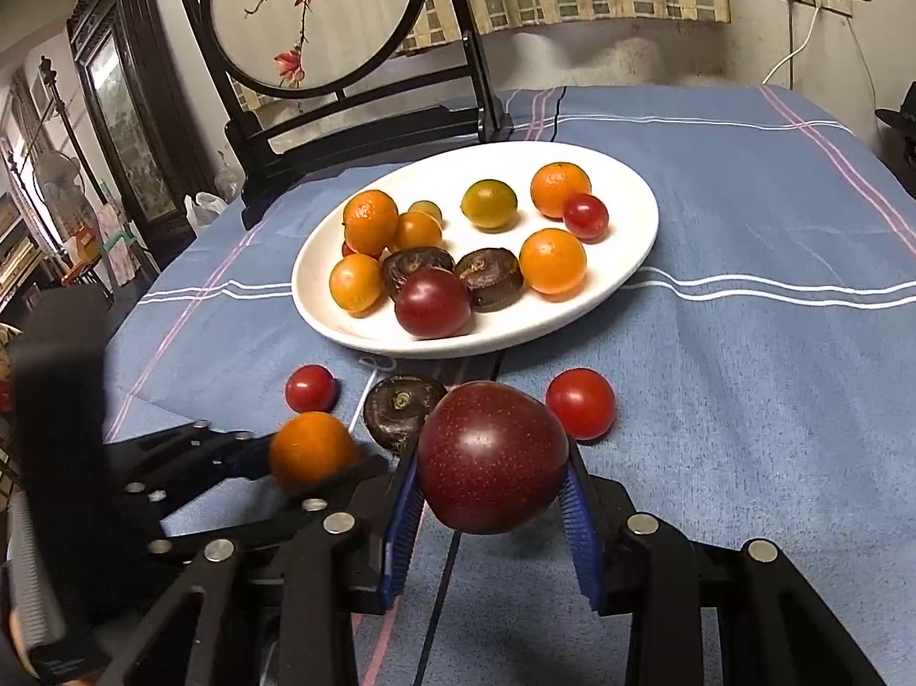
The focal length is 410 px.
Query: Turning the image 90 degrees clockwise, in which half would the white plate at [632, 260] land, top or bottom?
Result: Bottom.
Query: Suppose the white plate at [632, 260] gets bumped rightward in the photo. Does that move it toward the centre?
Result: No.
